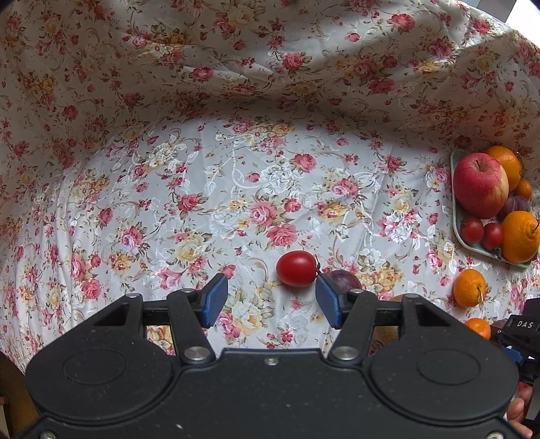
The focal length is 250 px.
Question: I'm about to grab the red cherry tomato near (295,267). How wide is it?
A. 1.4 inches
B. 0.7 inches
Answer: A. 1.4 inches

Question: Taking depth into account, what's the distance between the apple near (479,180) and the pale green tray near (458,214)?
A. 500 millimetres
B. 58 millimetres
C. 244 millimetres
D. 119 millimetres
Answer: B. 58 millimetres

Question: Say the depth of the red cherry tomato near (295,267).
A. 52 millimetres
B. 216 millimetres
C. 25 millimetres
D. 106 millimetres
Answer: B. 216 millimetres

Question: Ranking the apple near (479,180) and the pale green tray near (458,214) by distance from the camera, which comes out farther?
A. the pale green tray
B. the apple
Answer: A. the pale green tray

